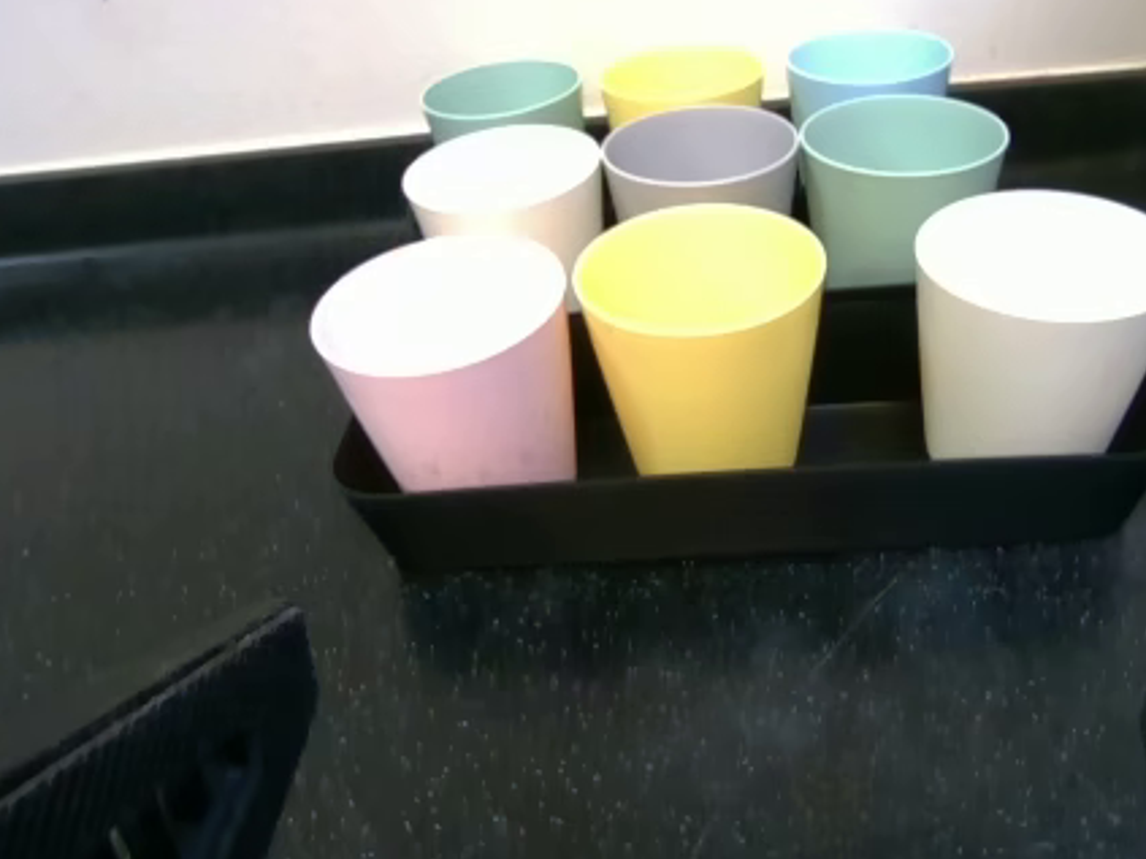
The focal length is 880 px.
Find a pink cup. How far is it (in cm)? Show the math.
Position in the image: (440, 326)
Opposite edges: (432, 242), (452, 485)
Size in the image = √((452 − 432)² + (485 − 242)²) = 244 px
Real size ≈ 7.8 cm
Depth = focal length × real size ÷ size in the image = 880 × 7.8 ÷ 244 = 28.1 cm
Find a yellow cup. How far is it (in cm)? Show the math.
Position in the image: (697, 277)
Opposite edges: (700, 204), (700, 470)
Size in the image = 470 − 204 = 266 px
Real size ≈ 8.7 cm
Depth = focal length × real size ÷ size in the image = 880 × 8.7 ÷ 266 = 28.8 cm
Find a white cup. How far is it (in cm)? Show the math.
Position in the image: (1055, 272)
Opposite edges: (1052, 192), (1059, 452)
Size in the image = √((1059 − 1052)² + (452 − 192)²) = 260 px
Real size ≈ 8.2 cm
Depth = focal length × real size ÷ size in the image = 880 × 8.2 ÷ 260 = 27.8 cm
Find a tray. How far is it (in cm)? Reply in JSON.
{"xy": [868, 497], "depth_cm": 26.7}
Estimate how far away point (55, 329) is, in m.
0.432
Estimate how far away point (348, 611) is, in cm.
28.4
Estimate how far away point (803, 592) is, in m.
0.274
